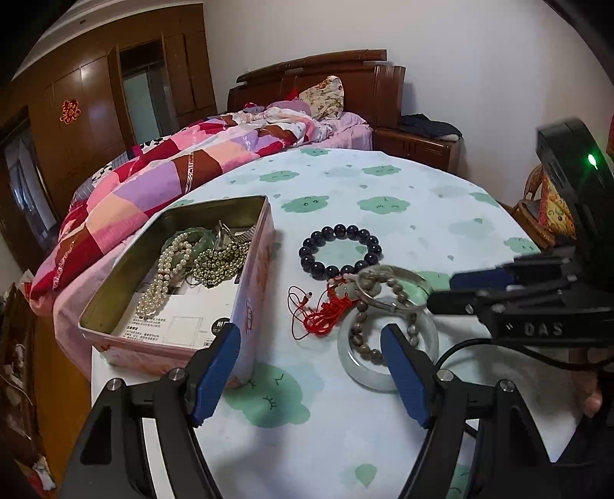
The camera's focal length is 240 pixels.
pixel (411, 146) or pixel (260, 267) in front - pixel (260, 267)
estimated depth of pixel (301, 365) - 153 millimetres
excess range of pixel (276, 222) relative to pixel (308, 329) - 124 millimetres
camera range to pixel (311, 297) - 199 millimetres
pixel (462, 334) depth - 150 millimetres
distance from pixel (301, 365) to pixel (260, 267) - 88 millimetres
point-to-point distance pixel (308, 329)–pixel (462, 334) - 122 millimetres
